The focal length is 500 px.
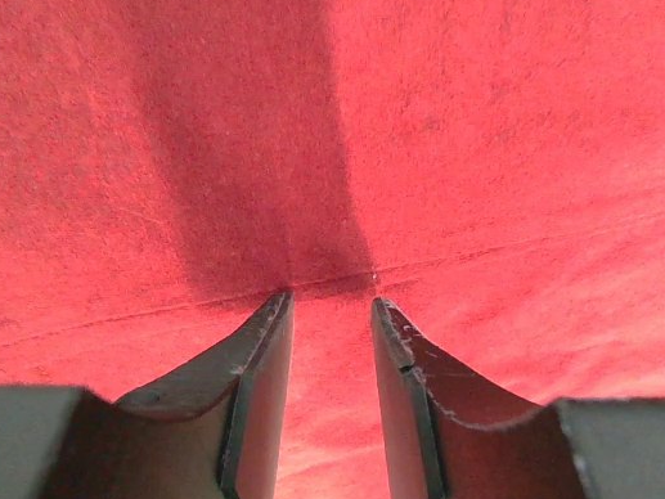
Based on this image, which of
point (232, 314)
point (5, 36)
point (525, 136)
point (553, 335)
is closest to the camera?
point (5, 36)

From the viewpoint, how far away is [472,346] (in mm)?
179

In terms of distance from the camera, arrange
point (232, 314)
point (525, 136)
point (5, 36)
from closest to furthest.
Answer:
point (5, 36) < point (525, 136) < point (232, 314)

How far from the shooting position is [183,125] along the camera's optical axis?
116mm

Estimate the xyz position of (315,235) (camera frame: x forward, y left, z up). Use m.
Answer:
(0.140, 0.005, 0.004)

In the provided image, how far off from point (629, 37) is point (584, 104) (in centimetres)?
1.8

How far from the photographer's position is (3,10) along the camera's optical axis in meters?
0.098

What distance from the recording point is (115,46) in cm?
10.4

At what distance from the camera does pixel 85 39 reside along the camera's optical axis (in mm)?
103

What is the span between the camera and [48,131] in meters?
0.113

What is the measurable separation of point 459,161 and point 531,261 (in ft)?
0.155

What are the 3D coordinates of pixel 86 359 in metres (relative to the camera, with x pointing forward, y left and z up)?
(0.157, 0.077, -0.034)

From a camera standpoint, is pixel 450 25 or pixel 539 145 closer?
pixel 450 25

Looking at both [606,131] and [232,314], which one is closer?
[606,131]

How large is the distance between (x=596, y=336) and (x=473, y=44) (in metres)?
0.125

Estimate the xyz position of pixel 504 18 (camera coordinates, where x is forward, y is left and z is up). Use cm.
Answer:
(11.1, -3.9, 5.2)

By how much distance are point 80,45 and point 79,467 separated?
93 millimetres

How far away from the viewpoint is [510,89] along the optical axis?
12.1cm

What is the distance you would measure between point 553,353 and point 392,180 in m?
0.104

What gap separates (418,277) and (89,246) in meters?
0.094

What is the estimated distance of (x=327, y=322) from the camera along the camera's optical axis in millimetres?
162

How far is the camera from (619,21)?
114 mm

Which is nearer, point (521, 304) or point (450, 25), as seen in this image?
point (450, 25)
